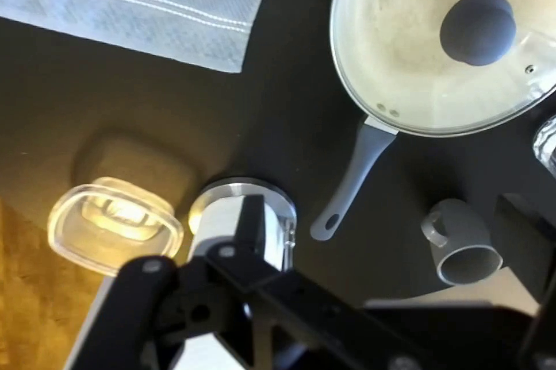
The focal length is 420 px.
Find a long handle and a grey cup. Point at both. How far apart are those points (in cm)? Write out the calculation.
Long handle: at (359, 176), depth ≈ 50.8 cm
Grey cup: at (464, 238), depth ≈ 54.3 cm
Difference across the image ≈ 16.2 cm
Depth difference = 54.3 - 50.8 = 3.5 cm
Distance = √(difference across the image² + depth difference²) = √(16.2² + 3.5²) = 16.6 cm
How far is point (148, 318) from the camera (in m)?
0.089
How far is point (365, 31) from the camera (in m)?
0.472
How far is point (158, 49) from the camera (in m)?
0.480
